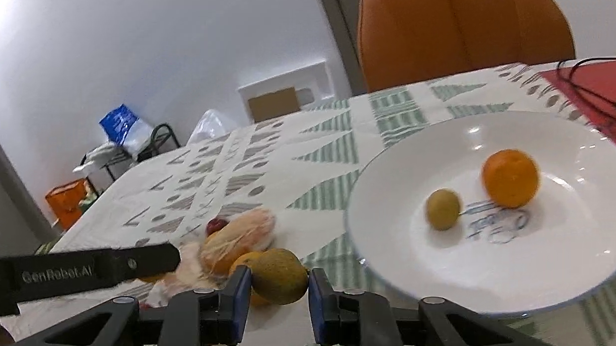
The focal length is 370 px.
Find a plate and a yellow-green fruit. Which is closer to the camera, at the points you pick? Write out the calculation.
Plate: at (532, 258), depth: about 18.7 cm
Yellow-green fruit: at (444, 206), depth: about 23.3 cm
Depths: 18.7 < 23.3
Closer: plate
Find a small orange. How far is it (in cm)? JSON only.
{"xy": [510, 173], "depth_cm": 21.6}
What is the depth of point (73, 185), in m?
2.229
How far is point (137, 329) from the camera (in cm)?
8.3
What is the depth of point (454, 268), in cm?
20.9
